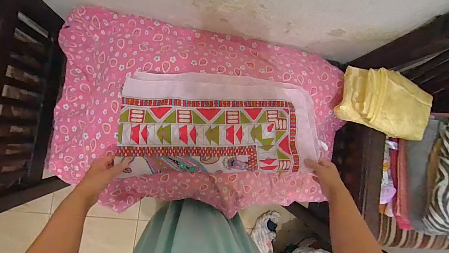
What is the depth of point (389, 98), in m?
0.574
